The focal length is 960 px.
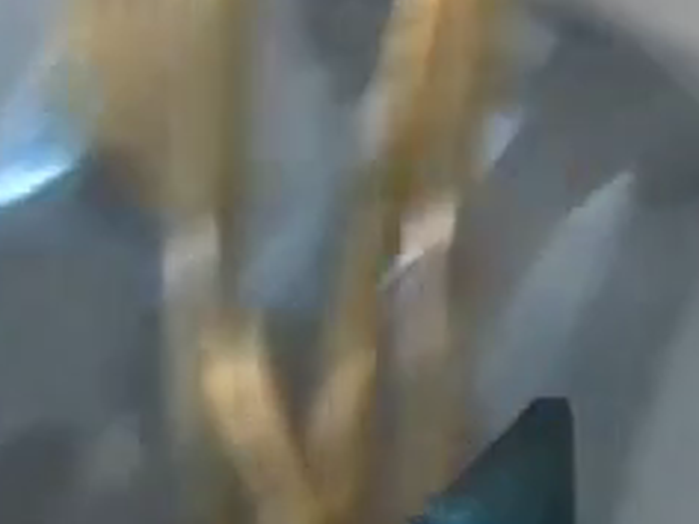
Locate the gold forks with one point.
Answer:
(407, 102)

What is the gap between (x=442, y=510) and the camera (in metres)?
0.08

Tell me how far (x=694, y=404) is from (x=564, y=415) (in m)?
0.09

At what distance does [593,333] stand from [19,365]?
99 millimetres

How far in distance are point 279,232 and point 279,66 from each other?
1.18 inches

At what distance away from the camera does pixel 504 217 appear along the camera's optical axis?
0.594 feet

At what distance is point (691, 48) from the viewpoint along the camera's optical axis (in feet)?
0.62

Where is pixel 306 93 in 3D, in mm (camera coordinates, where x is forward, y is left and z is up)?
(179, 7, 30)

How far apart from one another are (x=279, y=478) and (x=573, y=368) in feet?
0.19

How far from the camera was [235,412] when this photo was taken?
0.564ft

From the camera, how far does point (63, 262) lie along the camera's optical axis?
0.17m

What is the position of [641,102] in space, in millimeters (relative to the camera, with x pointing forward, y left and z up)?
(186, -58, 32)

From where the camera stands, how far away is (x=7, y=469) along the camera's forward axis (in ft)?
0.55

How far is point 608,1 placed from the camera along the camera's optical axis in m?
0.19

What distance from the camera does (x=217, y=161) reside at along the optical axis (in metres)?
0.17
